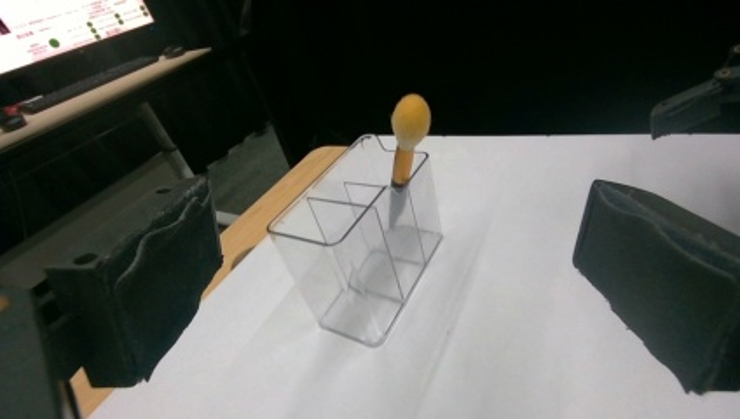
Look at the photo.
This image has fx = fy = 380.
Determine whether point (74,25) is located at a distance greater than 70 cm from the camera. yes
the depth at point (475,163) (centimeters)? 43.5
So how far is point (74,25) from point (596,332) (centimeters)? 181.6
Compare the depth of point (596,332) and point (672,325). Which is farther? point (596,332)
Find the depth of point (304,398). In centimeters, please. 25.7
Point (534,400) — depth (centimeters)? 21.8
